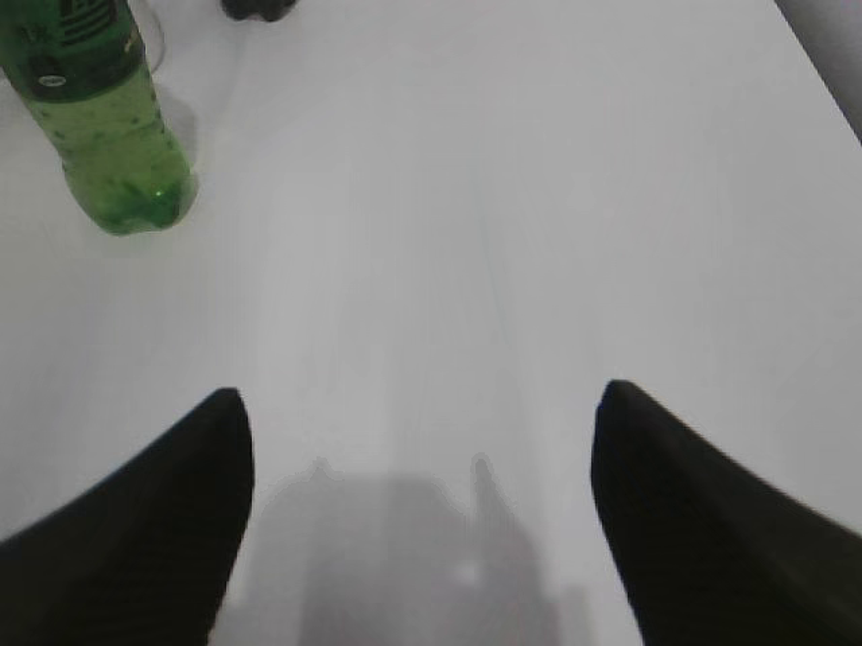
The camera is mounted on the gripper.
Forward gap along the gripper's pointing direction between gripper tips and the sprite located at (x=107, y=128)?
About 21 centimeters along the axis.
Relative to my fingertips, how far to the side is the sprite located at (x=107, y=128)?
For the sprite located at (x=107, y=128): 14 centimeters left.
